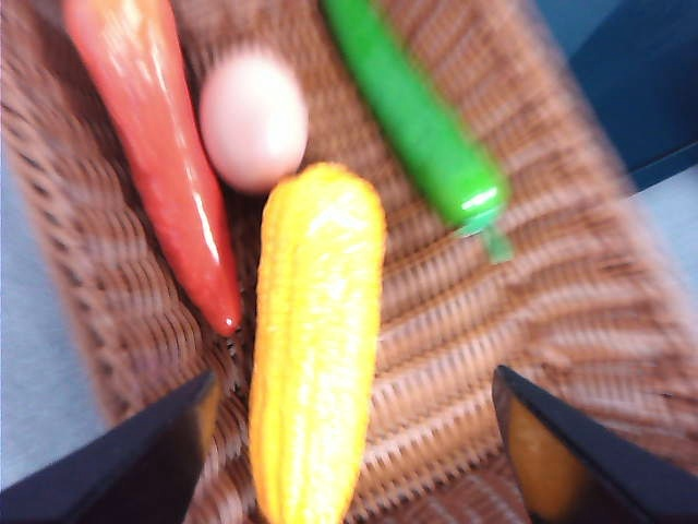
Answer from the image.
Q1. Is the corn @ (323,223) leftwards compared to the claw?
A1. Yes

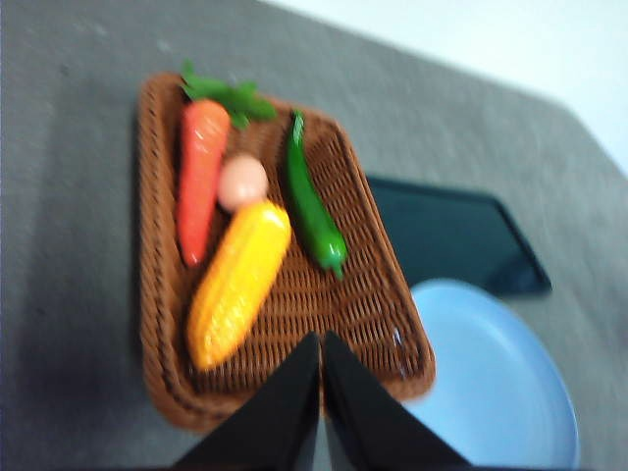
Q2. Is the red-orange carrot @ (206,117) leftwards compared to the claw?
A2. Yes

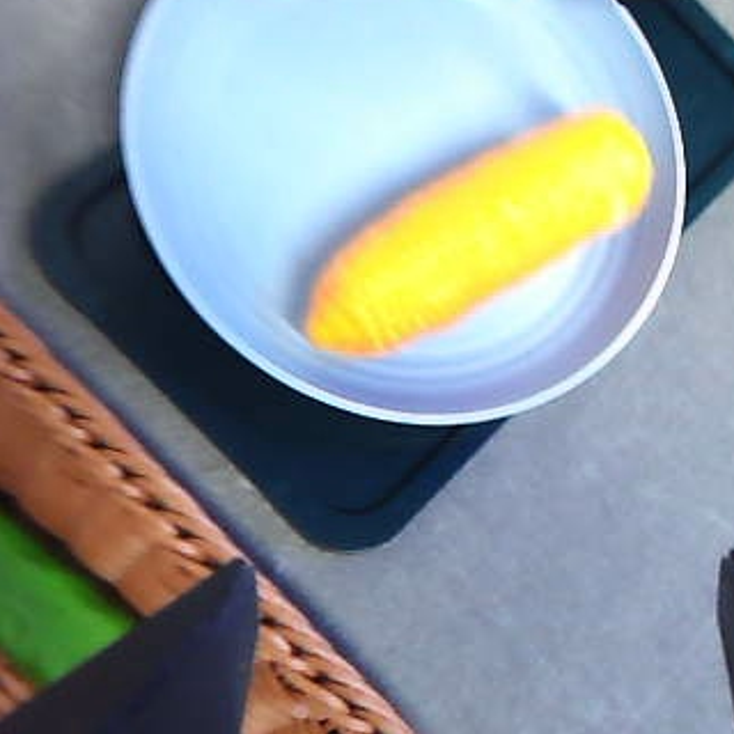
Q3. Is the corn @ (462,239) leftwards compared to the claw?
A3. Yes

